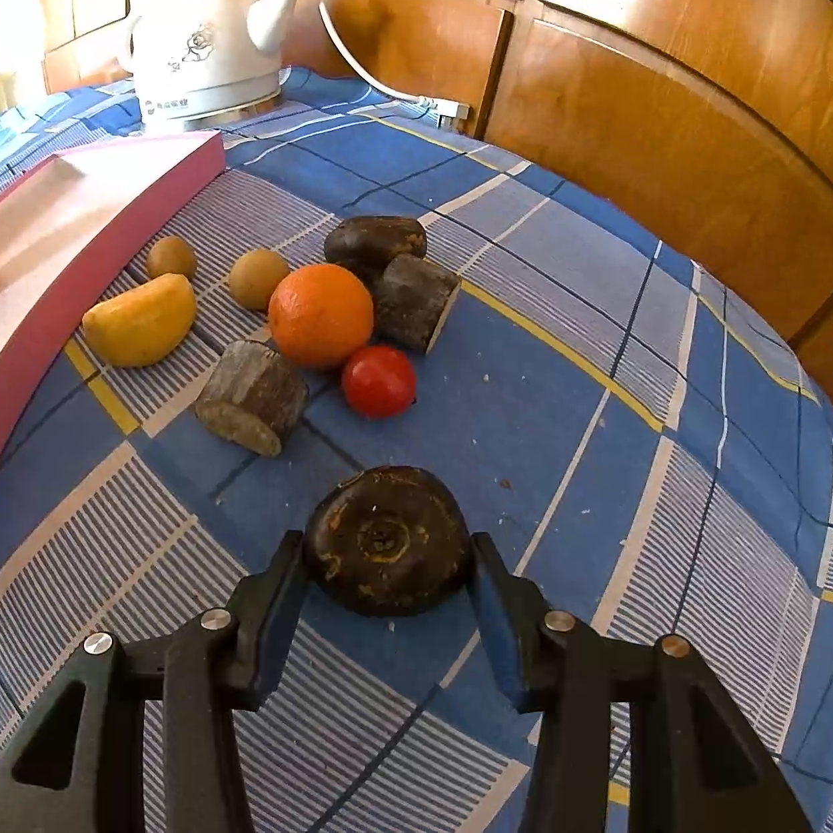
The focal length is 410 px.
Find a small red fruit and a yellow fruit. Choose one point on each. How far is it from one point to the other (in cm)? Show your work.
Small red fruit: pixel (378, 380), depth ≈ 13.9 cm
Yellow fruit: pixel (134, 328), depth ≈ 12.9 cm
Offset in the image plane ≈ 9.4 cm
Depth offset = 13.9 - 12.9 = 1.0 cm
Total distance = √(offset in the image plane² + depth offset²) = √(9.4² + 1.0²) = 9.5 cm
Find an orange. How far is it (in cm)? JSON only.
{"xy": [319, 308], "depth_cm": 13.5}
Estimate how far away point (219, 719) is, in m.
0.050
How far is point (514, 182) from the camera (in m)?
0.269
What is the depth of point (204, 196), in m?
0.208
